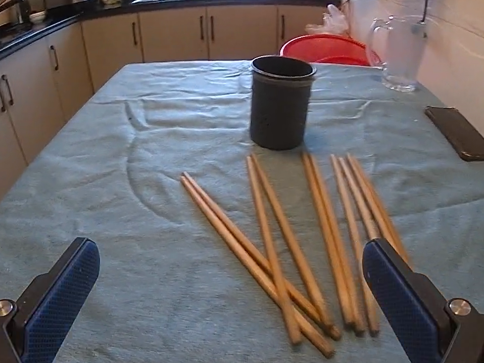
- Please, the length of the dark cylindrical holder seen at (280,81)?
- About 0.124 m
- What width must the gripper clear to close on the dark cylindrical holder seen at (280,81)?
- About 0.069 m
- Work out how far the black phone seen at (468,143) is from the dark cylindrical holder seen at (280,81).
- About 0.326 m
